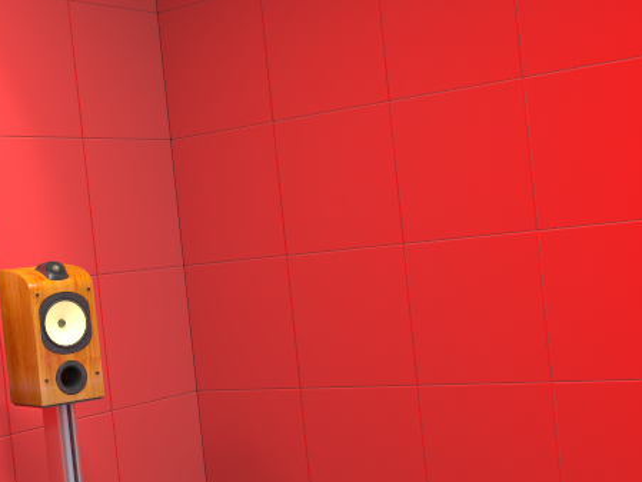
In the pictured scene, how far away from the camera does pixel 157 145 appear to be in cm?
494

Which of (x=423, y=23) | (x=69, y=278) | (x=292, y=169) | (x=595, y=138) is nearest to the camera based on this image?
(x=69, y=278)

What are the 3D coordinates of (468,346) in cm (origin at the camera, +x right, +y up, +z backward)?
(50, -36, -434)

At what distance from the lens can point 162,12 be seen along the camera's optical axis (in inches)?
197

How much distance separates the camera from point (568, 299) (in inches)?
163

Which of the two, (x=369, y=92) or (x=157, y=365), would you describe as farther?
(x=157, y=365)

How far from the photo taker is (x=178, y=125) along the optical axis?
498 centimetres

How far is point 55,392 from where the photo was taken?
11.9ft

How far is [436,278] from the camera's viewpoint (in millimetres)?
4398

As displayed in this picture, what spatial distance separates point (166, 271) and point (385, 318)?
3.06 feet

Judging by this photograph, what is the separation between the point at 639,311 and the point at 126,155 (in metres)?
1.97

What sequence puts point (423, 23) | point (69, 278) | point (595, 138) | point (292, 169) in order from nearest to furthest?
point (69, 278)
point (595, 138)
point (423, 23)
point (292, 169)

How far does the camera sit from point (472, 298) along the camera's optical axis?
432 centimetres

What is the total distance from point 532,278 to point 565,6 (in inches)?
34.4

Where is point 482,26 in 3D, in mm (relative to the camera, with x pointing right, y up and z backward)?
(532, 708, -4261)

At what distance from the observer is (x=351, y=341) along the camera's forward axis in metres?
4.60

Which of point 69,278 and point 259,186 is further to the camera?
point 259,186

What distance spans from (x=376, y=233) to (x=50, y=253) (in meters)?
1.15

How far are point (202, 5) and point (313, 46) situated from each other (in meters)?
0.54

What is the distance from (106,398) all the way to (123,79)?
1.21m

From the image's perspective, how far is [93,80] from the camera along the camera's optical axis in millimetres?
4666

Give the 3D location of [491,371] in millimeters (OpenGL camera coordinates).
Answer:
(574, -441, -4303)

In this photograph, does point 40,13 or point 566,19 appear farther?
point 40,13
